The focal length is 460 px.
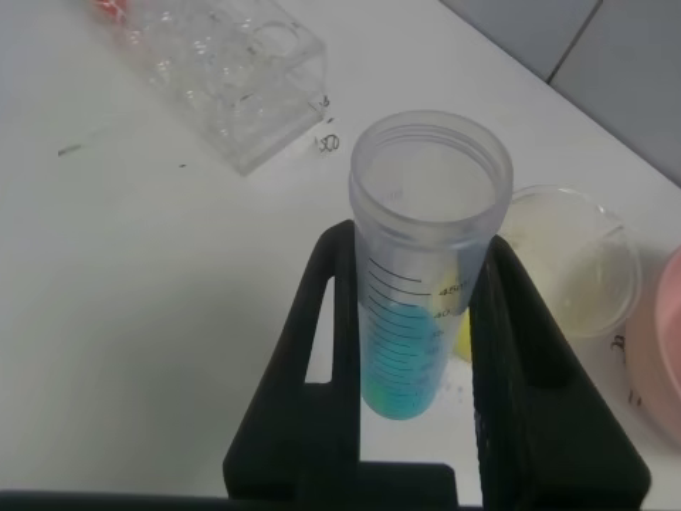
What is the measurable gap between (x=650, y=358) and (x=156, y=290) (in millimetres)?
301

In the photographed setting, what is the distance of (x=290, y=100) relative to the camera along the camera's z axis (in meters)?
0.36

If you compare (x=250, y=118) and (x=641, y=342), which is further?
(x=250, y=118)

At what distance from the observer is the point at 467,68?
400 millimetres

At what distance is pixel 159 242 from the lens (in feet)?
1.04

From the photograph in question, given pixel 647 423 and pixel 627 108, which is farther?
pixel 627 108

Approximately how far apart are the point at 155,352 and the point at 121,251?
0.242ft

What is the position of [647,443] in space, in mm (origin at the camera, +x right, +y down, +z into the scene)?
(201, 123, 284)

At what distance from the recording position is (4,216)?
12.61 inches

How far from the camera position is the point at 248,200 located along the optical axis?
335mm

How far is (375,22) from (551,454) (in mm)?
425

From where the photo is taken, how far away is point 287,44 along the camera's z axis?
1.278 ft

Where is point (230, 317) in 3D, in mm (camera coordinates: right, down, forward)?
(-70, 40, 301)

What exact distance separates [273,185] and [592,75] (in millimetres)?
274

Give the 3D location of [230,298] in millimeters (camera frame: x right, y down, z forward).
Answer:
(-71, 28, 306)

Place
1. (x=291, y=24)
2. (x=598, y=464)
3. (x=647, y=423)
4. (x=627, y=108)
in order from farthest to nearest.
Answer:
(x=291, y=24), (x=627, y=108), (x=647, y=423), (x=598, y=464)

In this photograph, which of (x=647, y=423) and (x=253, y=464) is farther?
(x=647, y=423)

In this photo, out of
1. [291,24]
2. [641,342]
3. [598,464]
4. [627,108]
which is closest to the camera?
[598,464]

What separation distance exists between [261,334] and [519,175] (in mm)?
233

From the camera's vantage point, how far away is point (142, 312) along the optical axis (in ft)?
0.98

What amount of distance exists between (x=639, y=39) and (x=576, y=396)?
0.35 m

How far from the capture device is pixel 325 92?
378 mm

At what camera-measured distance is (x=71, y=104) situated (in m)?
0.36
